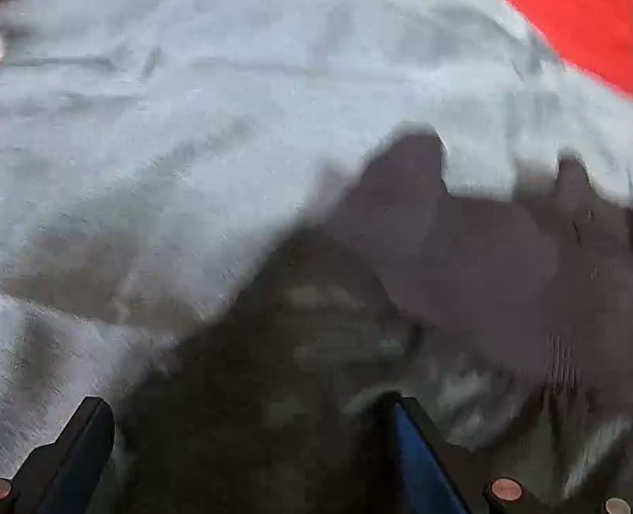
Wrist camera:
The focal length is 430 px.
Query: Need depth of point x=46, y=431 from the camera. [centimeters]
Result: Estimated at 12.3 cm.
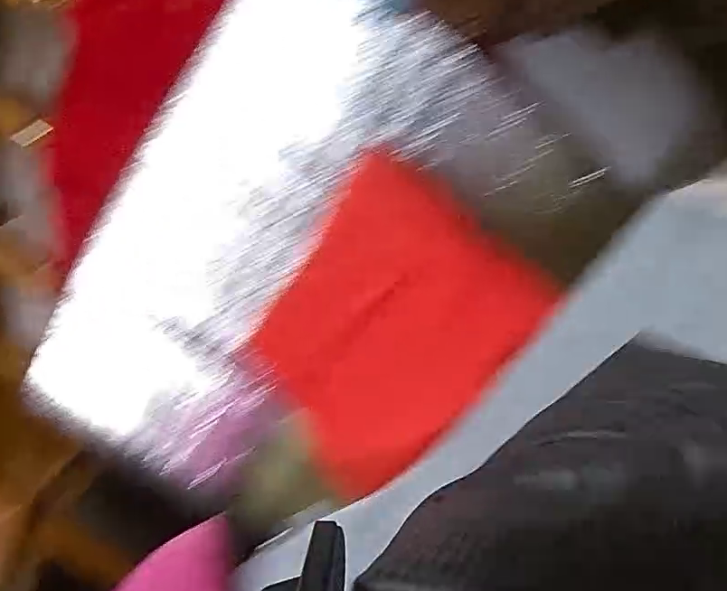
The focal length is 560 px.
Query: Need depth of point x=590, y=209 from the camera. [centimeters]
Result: Estimated at 84.9 cm.
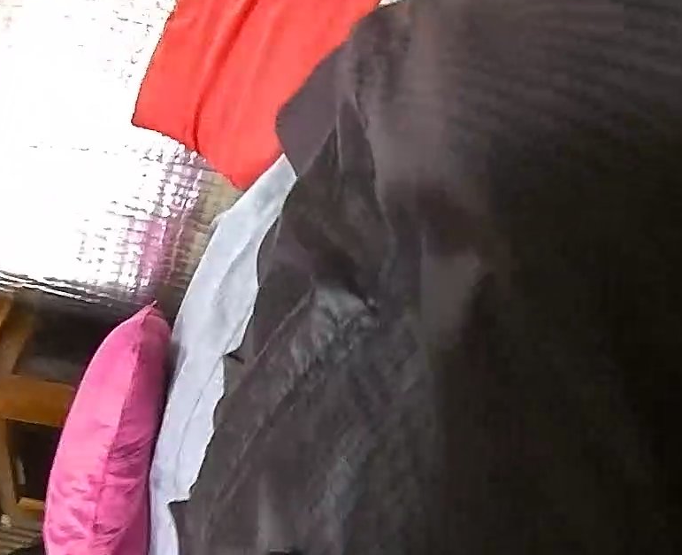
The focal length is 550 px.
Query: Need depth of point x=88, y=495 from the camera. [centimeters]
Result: Estimated at 54.3 cm.
